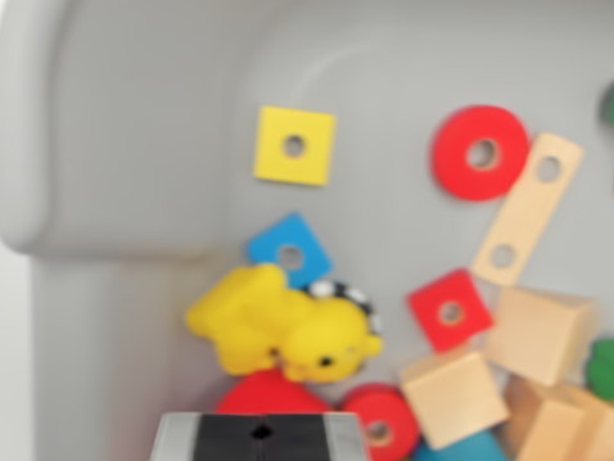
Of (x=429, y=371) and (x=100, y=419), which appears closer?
(x=100, y=419)

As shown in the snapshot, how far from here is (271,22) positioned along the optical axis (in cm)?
31.7

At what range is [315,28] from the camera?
1.052 feet

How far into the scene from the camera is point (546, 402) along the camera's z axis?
335 millimetres

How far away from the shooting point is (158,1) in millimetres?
240

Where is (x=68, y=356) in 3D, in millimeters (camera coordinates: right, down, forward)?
(-104, 55, 280)

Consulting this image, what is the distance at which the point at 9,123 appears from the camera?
20.6cm

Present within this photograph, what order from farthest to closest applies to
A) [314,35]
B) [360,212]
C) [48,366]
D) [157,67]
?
[360,212], [314,35], [48,366], [157,67]

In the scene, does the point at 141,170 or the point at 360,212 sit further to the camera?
the point at 360,212

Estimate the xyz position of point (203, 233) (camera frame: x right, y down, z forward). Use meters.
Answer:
(-0.051, 0.001, 0.316)

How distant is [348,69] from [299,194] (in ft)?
0.217

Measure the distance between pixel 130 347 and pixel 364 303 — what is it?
0.123 m

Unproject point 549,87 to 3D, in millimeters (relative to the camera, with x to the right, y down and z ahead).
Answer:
(121, -71, 337)

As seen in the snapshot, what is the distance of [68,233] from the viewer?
0.235 m

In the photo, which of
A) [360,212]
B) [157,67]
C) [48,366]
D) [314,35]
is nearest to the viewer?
[157,67]

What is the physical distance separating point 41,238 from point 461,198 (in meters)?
0.203

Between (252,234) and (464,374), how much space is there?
0.136 m

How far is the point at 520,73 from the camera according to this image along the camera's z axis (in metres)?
0.334

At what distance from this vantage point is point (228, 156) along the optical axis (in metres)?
0.329

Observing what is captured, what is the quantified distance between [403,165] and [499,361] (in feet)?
0.400

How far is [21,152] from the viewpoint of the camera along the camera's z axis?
209 mm

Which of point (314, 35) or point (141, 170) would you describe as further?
point (314, 35)

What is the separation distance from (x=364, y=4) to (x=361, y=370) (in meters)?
0.192
